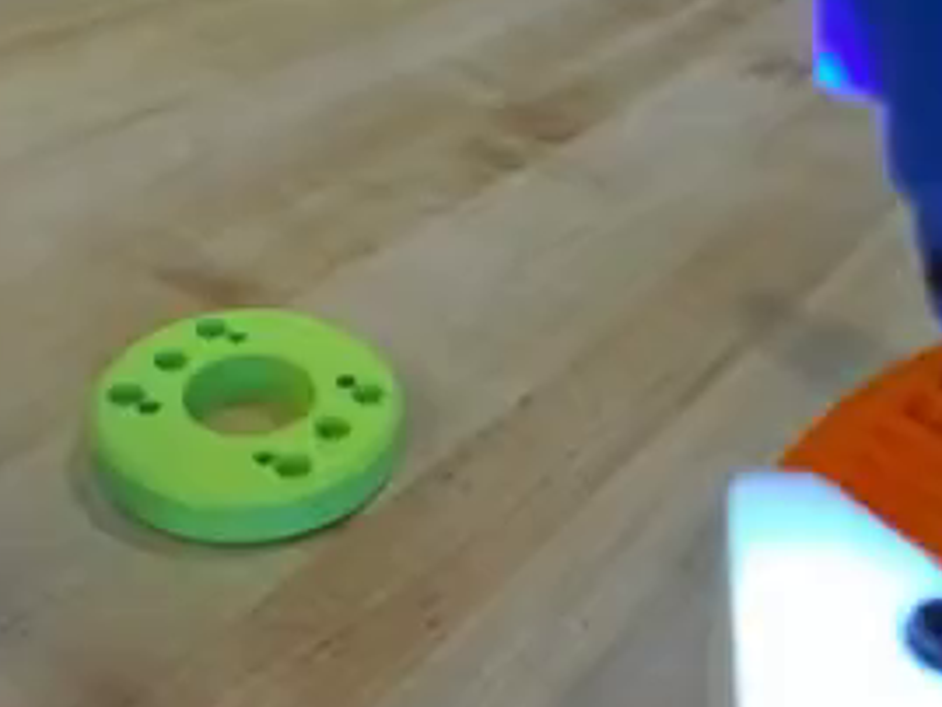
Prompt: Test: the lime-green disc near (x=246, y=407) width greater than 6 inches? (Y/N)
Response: N.

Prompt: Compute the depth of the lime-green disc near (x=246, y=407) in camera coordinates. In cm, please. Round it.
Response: 40

